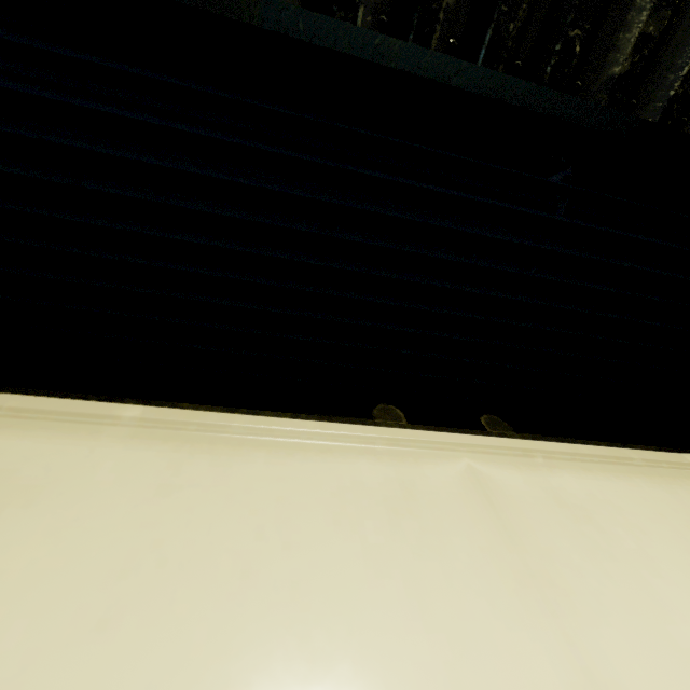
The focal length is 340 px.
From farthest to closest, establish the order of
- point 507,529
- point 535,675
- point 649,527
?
point 649,527
point 507,529
point 535,675

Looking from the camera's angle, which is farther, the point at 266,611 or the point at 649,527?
the point at 649,527

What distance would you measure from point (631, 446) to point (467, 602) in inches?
33.8

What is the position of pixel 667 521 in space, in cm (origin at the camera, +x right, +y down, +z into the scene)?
(77, 42, 82)

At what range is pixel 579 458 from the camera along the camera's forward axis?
3.15 feet

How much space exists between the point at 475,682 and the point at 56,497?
69 cm

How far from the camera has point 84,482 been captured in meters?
0.61

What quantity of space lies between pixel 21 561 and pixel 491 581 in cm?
72

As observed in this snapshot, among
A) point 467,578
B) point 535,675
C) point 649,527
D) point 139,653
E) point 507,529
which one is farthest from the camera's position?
point 649,527

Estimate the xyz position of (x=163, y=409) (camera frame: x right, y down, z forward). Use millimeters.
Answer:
(-412, 145, 782)

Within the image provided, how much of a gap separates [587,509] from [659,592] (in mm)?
178

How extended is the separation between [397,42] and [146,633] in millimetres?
1075

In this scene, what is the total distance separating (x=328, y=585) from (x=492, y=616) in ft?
0.87

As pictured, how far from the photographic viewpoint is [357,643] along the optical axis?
479 mm

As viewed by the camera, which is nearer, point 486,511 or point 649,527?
point 486,511

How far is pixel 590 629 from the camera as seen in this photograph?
56cm

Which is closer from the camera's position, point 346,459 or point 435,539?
point 435,539

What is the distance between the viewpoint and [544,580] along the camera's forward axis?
2.04ft

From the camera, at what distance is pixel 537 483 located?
33.4 inches

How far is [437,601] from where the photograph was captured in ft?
1.81

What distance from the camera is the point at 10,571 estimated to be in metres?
0.47

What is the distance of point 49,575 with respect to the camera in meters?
0.47

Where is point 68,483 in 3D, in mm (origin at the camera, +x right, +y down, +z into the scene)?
(-479, 240, 597)
